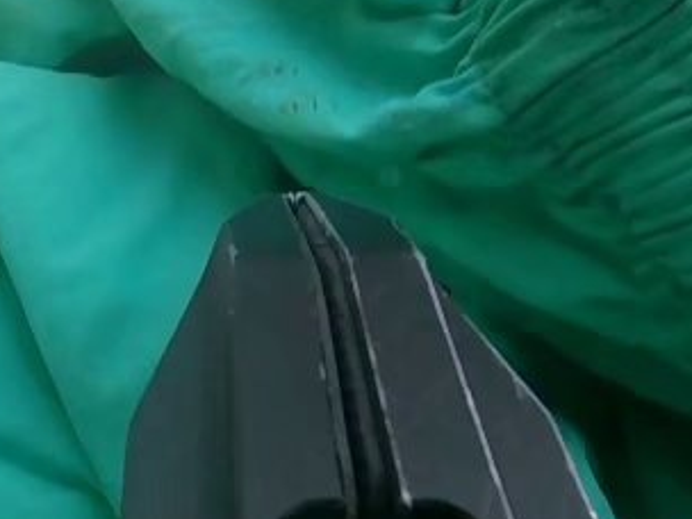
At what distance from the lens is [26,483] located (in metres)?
0.111

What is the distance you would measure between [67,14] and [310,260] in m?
0.089

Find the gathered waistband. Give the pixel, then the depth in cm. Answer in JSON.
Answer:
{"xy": [654, 83], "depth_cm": 9.3}

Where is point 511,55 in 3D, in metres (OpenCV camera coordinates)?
(0.017, -0.022, 0.099)

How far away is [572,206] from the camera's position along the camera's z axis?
105 mm

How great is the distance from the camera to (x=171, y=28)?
4.79 inches

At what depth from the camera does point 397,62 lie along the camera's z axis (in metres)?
0.113

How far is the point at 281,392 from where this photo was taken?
0.065m

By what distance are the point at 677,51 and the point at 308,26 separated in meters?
0.048

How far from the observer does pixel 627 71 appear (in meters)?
0.093

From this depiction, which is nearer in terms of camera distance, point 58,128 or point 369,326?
point 369,326

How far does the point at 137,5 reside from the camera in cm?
12.5

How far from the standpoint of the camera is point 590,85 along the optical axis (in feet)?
0.313

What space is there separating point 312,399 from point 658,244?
0.050 metres

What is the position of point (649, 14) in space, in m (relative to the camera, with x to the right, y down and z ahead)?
(0.029, -0.024, 0.090)

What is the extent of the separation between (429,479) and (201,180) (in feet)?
0.249

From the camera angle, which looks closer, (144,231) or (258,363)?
(258,363)

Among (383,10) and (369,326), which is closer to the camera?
(369,326)
